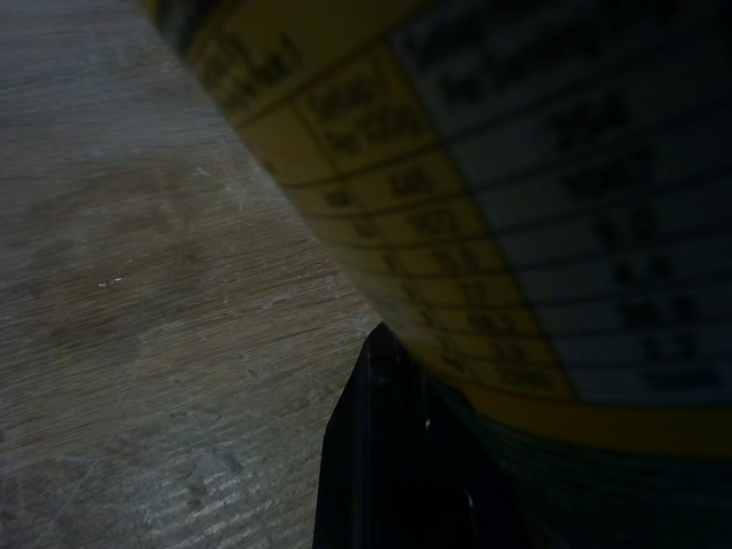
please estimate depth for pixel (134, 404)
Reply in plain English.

From the lens, pixel (134, 404) is about 4.7 in away.

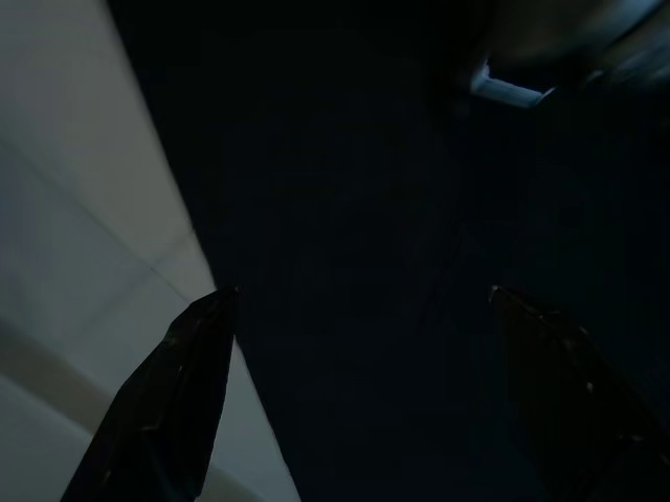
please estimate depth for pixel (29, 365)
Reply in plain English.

From the lens, pixel (29, 365) is about 32.0 in away.

